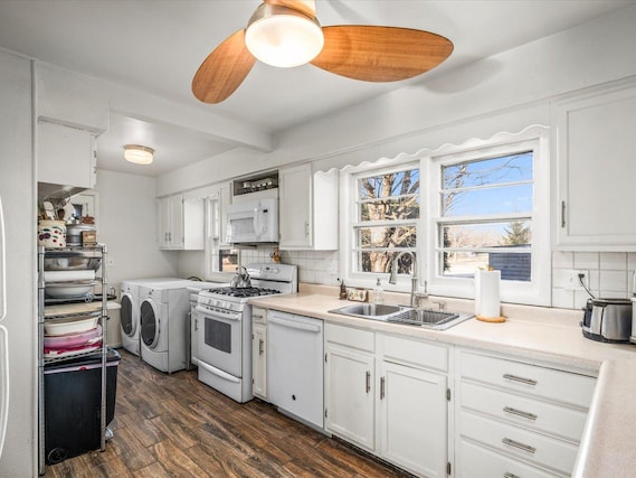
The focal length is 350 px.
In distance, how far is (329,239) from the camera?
10.6 feet

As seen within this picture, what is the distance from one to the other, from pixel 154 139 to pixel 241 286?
1.79 meters

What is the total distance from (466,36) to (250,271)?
2978mm

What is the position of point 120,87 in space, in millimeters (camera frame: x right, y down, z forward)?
(-1399, -1070, 2531)

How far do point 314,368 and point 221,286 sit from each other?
77.1 inches

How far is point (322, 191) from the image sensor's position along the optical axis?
10.7ft

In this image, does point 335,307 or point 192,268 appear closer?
point 335,307

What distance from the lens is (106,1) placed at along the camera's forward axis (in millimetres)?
1688

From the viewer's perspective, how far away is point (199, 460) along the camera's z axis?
2.26m

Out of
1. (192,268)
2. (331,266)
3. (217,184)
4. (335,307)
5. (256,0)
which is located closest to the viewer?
(256,0)

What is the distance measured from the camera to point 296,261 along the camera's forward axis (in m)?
3.67

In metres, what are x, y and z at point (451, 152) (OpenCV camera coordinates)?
(0.94, -0.61, 2.43)

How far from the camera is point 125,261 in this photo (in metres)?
5.31

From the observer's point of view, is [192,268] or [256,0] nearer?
[256,0]

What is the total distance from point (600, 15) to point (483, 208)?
3.89 feet

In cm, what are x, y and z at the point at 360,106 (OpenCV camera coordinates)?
(35, -107, 282)

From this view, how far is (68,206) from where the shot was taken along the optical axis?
4359 mm

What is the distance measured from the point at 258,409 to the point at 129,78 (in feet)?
8.81

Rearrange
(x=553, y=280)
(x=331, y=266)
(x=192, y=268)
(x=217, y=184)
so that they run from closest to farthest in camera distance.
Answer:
1. (x=553, y=280)
2. (x=331, y=266)
3. (x=217, y=184)
4. (x=192, y=268)

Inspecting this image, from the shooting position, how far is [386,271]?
3009 millimetres

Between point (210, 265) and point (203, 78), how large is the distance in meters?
3.60

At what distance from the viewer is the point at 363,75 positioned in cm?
169
